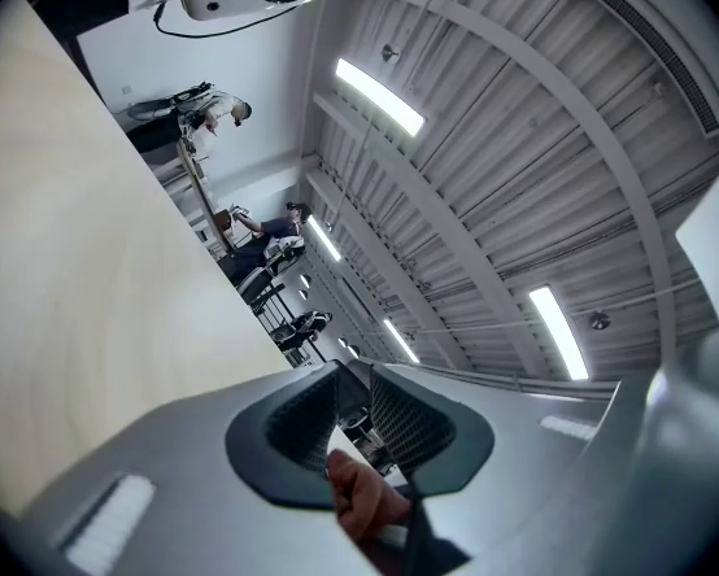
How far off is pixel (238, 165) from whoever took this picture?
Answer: 2638 millimeters
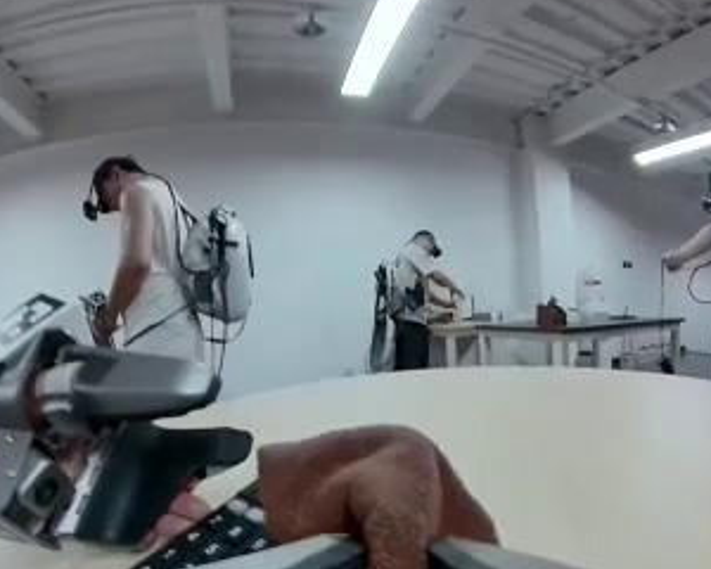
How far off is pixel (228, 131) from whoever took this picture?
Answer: 3258 millimeters
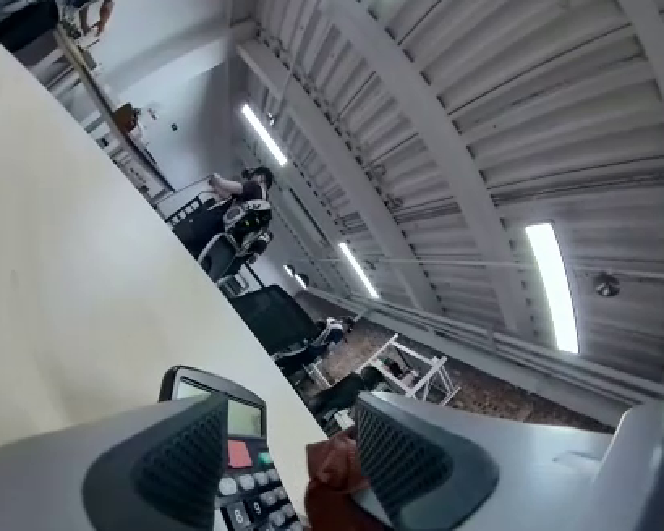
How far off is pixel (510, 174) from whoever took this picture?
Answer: 1921 millimeters
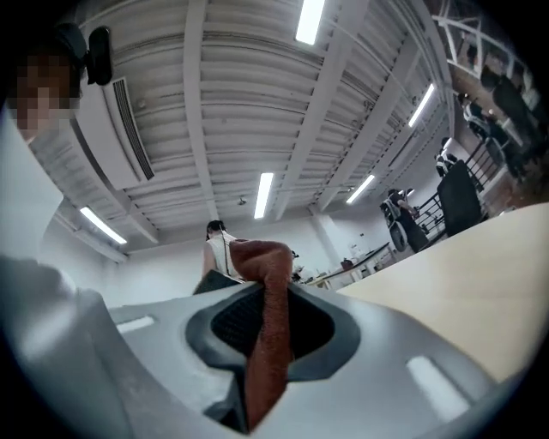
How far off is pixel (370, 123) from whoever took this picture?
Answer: 2102 millimeters
